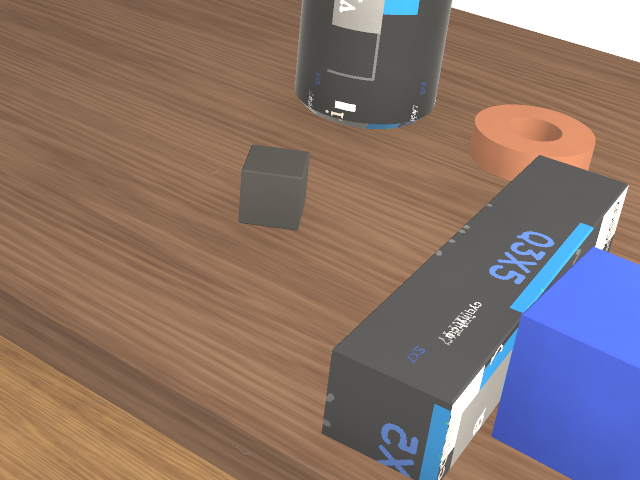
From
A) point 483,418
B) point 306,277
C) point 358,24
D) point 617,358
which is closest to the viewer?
point 617,358

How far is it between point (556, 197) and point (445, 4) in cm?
16.9

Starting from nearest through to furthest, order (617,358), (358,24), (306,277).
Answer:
1. (617,358)
2. (306,277)
3. (358,24)

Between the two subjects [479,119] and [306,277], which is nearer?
[306,277]

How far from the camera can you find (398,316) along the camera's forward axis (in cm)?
35.4

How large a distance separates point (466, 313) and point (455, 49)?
1.321ft

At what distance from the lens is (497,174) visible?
548 millimetres

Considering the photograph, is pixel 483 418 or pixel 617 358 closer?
pixel 617 358

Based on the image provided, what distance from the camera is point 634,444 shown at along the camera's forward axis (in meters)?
0.33

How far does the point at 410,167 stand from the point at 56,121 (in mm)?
204

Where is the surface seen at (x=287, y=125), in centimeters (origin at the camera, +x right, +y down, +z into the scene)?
(-1.9, -6.8, 58.0)

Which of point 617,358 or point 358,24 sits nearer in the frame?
point 617,358

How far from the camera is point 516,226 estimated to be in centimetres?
41.9

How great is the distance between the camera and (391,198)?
0.51m

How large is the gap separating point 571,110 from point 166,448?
1019 mm

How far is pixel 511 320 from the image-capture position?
0.36m

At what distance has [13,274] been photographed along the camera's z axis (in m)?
0.42

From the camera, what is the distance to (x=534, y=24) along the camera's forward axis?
1082mm

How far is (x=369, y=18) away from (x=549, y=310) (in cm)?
26.3

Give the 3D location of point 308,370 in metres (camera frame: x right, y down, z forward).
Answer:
(-0.005, 0.052, 0.386)

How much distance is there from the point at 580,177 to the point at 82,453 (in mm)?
1160

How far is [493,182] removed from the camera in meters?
0.54

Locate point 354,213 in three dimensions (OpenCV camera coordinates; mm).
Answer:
(18, -14, 497)
